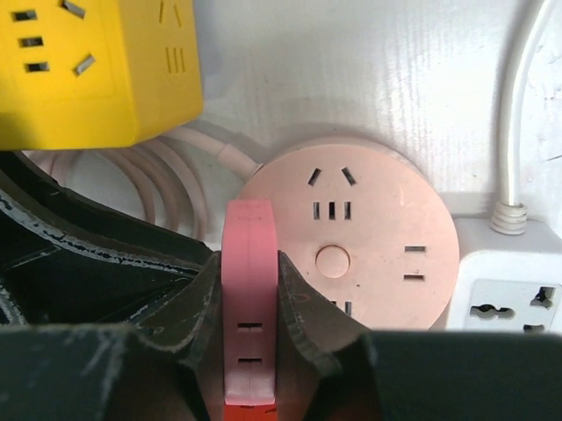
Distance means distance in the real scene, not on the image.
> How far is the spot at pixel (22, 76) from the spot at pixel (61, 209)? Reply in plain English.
Straight-line distance, the spot at pixel (22, 76) to the spot at pixel (61, 209): 0.058 m.
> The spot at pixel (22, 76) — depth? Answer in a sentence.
The spot at pixel (22, 76) has a depth from the camera of 0.101 m.
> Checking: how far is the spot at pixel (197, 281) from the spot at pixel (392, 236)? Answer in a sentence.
Measured point to point, the spot at pixel (197, 281) and the spot at pixel (392, 236) are 0.089 m apart.
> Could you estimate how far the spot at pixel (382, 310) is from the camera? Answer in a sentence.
The distance from the camera to the spot at pixel (382, 310) is 0.169 m.
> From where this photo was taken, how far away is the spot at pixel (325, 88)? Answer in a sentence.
The z-distance from the camera to the spot at pixel (325, 88) is 0.176 m.
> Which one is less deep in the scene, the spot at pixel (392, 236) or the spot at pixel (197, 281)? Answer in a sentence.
Depth-wise, of the spot at pixel (392, 236) and the spot at pixel (197, 281), the nearer is the spot at pixel (197, 281).
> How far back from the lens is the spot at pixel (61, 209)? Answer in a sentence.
From the lens, the spot at pixel (61, 209) is about 0.143 m away.
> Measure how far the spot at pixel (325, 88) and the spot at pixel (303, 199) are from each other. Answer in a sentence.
Measured point to point, the spot at pixel (325, 88) and the spot at pixel (303, 199) are 0.054 m apart.
